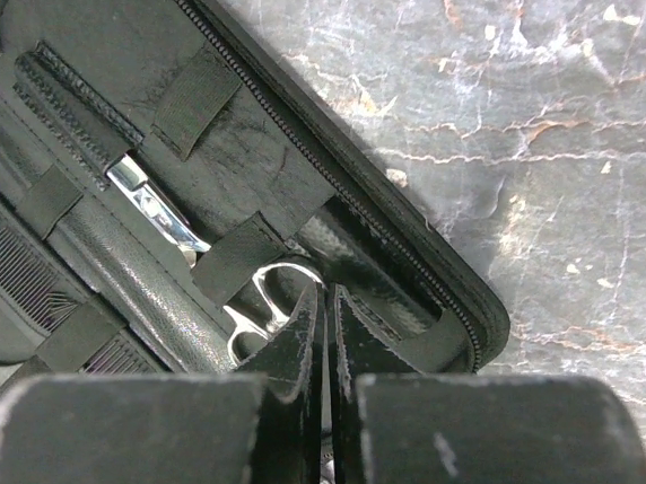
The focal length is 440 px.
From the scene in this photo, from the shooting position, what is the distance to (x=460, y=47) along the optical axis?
0.131 metres

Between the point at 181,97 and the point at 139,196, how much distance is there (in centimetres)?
4.2

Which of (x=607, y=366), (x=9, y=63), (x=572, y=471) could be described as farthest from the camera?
(x=9, y=63)

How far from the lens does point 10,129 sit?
0.181 metres

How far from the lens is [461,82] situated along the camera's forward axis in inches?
5.27

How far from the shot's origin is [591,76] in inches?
4.85

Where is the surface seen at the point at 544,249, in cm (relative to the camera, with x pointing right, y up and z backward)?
(7.2, -0.3, -14.1)

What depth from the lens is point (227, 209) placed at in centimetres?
16.1

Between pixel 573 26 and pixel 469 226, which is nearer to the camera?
pixel 573 26

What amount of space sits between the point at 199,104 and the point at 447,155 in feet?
0.281

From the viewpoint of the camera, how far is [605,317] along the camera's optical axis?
0.141 meters

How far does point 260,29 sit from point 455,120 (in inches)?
2.82

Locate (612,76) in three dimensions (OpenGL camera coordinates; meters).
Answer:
(0.083, 0.047, -0.122)

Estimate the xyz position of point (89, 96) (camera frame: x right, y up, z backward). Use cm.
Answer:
(-8.8, 5.5, -16.5)

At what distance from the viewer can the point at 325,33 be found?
14.1cm

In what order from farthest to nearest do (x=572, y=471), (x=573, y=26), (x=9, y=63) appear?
1. (x=9, y=63)
2. (x=573, y=26)
3. (x=572, y=471)

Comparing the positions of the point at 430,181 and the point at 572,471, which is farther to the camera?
the point at 430,181

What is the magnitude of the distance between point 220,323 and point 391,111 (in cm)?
10.2

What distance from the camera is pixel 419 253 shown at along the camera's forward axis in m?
0.143

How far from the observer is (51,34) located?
164mm

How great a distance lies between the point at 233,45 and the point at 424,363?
0.405 feet

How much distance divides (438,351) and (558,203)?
61mm

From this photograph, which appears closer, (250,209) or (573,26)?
(573,26)
